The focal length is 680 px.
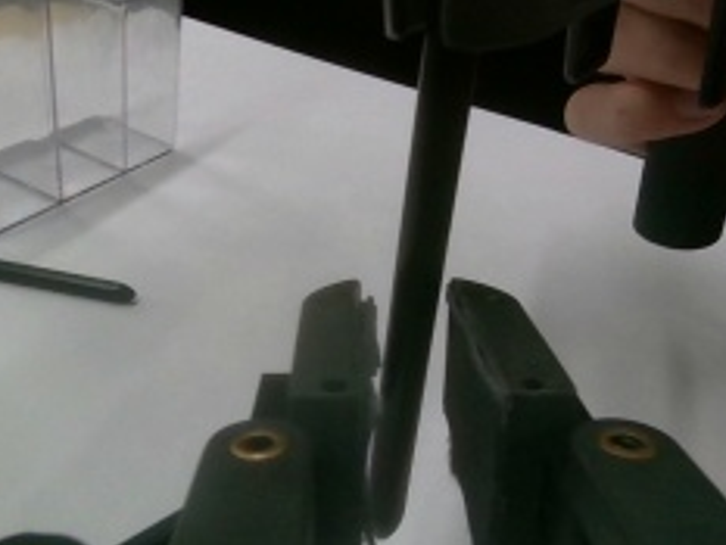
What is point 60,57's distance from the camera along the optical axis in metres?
0.265

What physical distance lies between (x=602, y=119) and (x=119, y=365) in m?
0.169

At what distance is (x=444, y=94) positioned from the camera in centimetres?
9.3

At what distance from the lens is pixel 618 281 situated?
0.343 m

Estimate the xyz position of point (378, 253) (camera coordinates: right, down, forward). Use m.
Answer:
(0.007, -0.009, 0.319)

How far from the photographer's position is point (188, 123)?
394mm

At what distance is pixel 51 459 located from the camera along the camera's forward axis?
7.50 inches

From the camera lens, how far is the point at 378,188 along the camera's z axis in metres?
0.372

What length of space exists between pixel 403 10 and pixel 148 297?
0.199 m

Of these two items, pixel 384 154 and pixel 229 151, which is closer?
pixel 229 151

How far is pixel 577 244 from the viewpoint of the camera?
36.7cm

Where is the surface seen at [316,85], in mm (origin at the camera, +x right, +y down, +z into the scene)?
(-34, -133, 485)

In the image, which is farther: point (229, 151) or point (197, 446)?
point (229, 151)

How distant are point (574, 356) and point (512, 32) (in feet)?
0.733

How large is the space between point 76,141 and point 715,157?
0.804 ft

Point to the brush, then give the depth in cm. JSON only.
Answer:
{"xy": [412, 281], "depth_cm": 9.0}

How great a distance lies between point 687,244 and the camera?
197 millimetres

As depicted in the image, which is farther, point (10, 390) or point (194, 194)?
point (194, 194)
